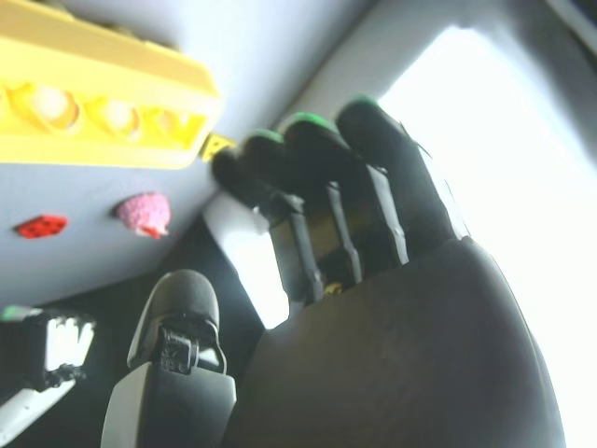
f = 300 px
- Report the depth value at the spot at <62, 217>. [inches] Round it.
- The camera sees the spot at <62, 217> at a depth of 15 inches.
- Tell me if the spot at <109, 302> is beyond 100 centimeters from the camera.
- no
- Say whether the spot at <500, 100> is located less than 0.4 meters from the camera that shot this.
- yes
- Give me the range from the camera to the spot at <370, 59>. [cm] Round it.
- The spot at <370, 59> appears at a camera distance of 33 centimeters.
